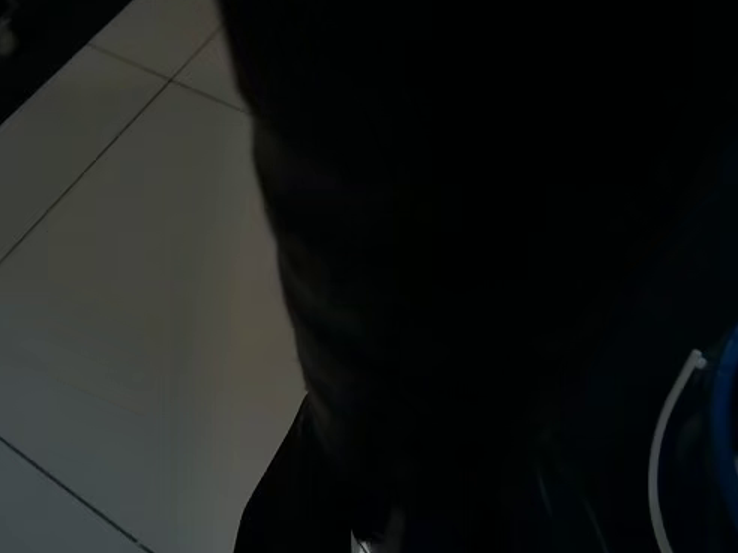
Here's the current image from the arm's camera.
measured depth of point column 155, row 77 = 38.5 in
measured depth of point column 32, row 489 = 27.5 in
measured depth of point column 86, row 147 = 36.1 in
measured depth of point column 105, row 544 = 26.4 in
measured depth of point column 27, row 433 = 28.6 in
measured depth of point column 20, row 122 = 37.1 in
